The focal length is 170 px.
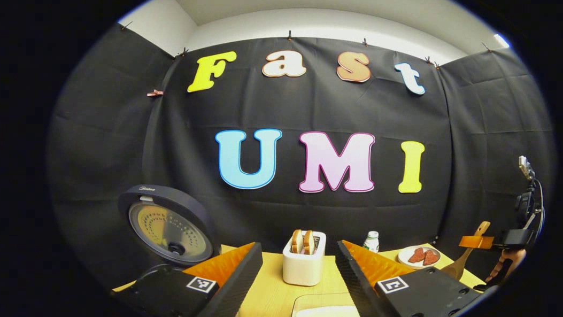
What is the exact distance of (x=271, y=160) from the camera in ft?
2.661

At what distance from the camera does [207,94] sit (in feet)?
2.805

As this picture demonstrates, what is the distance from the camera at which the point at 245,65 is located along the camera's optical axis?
858 mm

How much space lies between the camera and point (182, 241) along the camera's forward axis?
297 mm

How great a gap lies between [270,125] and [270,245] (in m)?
0.685

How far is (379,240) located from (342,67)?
3.492 feet

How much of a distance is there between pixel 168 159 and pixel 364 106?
1.113 metres

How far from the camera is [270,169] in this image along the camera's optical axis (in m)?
0.809

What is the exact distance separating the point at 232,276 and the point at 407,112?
0.970m

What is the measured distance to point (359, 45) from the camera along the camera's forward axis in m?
0.779

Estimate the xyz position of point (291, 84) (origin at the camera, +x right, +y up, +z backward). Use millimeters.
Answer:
(42, 451, -834)

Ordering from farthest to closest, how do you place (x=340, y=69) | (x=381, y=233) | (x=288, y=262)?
(x=340, y=69) > (x=381, y=233) > (x=288, y=262)

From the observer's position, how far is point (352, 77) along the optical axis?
30.36 inches

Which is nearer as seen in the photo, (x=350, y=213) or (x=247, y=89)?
(x=350, y=213)

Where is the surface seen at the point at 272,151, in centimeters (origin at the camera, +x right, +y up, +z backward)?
(-4.1, 3.8, -81.4)

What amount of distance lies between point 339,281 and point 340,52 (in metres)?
1.290

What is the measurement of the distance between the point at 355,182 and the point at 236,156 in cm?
58.9

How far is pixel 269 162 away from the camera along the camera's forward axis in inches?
31.96

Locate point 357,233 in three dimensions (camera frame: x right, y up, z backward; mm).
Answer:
(361, -413, -688)

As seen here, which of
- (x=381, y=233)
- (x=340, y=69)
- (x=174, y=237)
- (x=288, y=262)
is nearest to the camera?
(x=174, y=237)

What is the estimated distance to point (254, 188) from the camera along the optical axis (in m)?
0.805

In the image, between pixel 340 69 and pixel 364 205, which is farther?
pixel 340 69
